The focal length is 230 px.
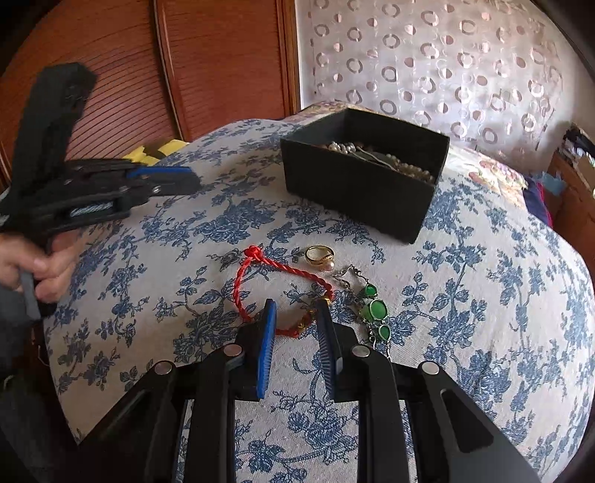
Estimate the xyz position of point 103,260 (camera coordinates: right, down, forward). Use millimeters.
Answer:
(-207, 11, 180)

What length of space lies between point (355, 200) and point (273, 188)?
92 millimetres

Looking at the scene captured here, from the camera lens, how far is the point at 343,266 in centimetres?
15.8

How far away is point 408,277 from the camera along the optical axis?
147 mm

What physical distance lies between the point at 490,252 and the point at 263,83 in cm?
124.3

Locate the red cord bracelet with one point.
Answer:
(260, 275)

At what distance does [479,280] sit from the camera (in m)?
0.137

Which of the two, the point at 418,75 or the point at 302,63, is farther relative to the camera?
the point at 302,63

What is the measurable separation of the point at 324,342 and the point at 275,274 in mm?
76

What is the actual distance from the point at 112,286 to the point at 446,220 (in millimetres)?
315

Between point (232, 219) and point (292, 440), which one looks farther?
point (232, 219)

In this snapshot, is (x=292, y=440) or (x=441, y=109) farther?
(x=441, y=109)

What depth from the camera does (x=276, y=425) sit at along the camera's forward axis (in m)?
0.094

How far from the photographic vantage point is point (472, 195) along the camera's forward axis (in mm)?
204

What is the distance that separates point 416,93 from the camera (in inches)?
53.95

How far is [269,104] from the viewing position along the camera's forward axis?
3.514 ft

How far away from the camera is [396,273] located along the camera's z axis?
15.0 cm

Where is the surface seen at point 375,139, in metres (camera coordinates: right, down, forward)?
(0.093, -0.130, 0.235)
